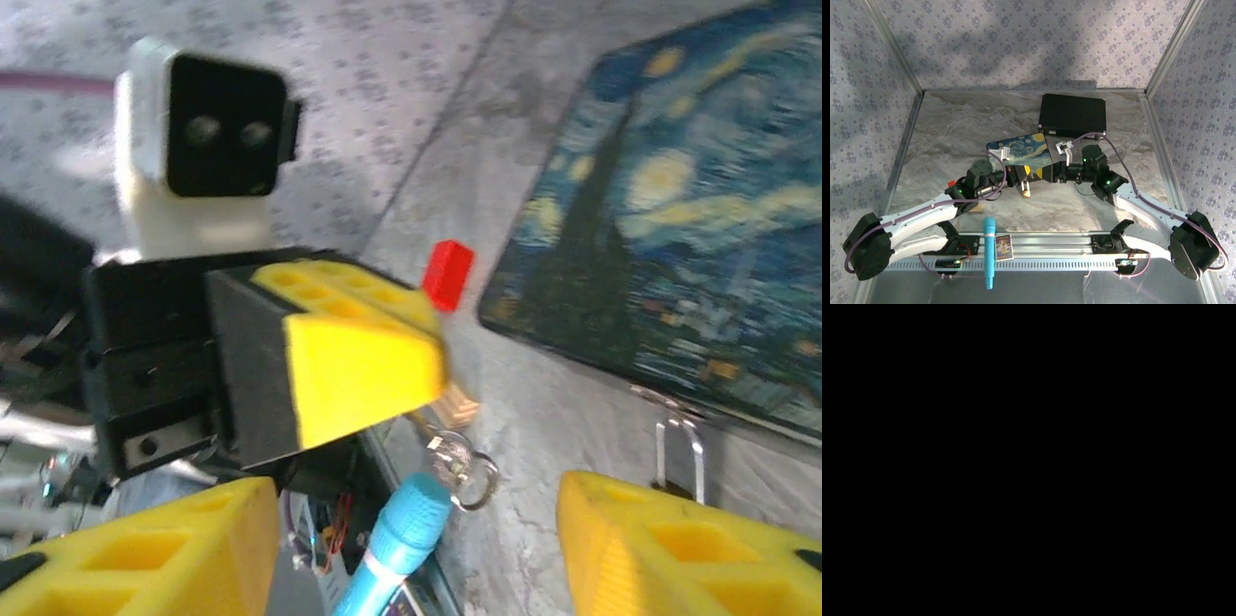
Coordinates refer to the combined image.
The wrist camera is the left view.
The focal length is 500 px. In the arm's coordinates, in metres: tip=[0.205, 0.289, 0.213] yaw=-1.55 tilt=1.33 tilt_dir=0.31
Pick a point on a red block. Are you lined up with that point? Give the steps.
Red block: pixel (448, 272)
Where the gripper would land, going straight down: (714, 593)
Gap right in the image ≈ -0.147 m
Gap up in the image ≈ 0.299 m
Image right, in the arm's axes = (cos(yaw), sin(yaw)) = (cos(-1.55), sin(-1.55)) = (0.021, -1.000)
Image up, in the arm's axes = (-sin(yaw), cos(yaw)) = (1.000, 0.021)
Move = gap right × image right + gap up × image up = -0.147 × (0.021, -1.000) + 0.299 × (1.000, 0.021) = (0.296, 0.153) m
New position = tip + move = (0.205, 0.289) + (0.296, 0.153) = (0.501, 0.442) m
Length of the move = √(0.296² + 0.153²) = 0.333 m
Lined up (within 0.02 m)? 0.333 ≥ 0.02, so no
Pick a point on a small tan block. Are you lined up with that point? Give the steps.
Small tan block: pixel (458, 408)
Where the gripper would land, going straight down: (714, 593)
Gap right in the image ≈ -0.161 m
Gap up in the image ≈ 0.167 m
Image right, in the arm's axes = (cos(yaw), sin(yaw)) = (cos(-1.55), sin(-1.55)) = (0.021, -1.000)
Image up, in the arm's axes = (-sin(yaw), cos(yaw)) = (1.000, 0.021)
Move = gap right × image right + gap up × image up = -0.161 × (0.021, -1.000) + 0.167 × (1.000, 0.021) = (0.164, 0.165) m
New position = tip + move = (0.205, 0.289) + (0.164, 0.165) = (0.369, 0.454) m
Length of the move = √(0.164² + 0.165²) = 0.233 m
Lined up (within 0.02 m)? 0.233 ≥ 0.02, so no
